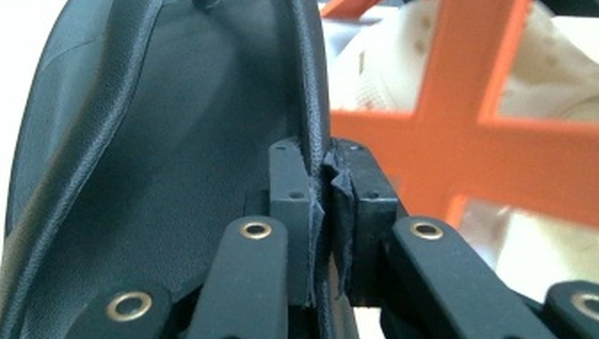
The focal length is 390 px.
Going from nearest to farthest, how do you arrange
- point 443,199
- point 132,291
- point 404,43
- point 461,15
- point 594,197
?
1. point 132,291
2. point 594,197
3. point 461,15
4. point 443,199
5. point 404,43

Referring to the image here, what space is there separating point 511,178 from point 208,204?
10.3 centimetres

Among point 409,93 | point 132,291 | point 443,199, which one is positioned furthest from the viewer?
point 409,93

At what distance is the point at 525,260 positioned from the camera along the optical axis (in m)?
0.211

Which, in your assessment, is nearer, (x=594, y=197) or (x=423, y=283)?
(x=423, y=283)

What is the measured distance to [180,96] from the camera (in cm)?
14.4

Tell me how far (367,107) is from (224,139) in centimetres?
9.8

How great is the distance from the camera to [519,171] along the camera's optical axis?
0.437 ft

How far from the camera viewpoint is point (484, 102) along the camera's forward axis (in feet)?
0.457

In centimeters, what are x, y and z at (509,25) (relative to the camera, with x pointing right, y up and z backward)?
(6.8, 4.7, -12.8)

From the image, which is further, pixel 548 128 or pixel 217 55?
pixel 217 55

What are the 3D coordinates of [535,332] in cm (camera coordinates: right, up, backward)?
(3.1, -2.2, -5.3)

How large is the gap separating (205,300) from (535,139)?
11.7 cm

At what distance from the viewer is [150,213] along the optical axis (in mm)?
114

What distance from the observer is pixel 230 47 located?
0.163m

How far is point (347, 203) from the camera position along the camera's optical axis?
0.084 m

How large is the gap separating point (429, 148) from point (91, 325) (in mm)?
142

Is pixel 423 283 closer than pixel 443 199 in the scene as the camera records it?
Yes

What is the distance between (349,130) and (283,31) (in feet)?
0.212

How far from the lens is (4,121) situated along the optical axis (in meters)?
0.185

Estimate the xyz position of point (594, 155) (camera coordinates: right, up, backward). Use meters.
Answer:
(0.084, 0.004, -0.114)

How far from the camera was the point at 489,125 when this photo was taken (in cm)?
13.9
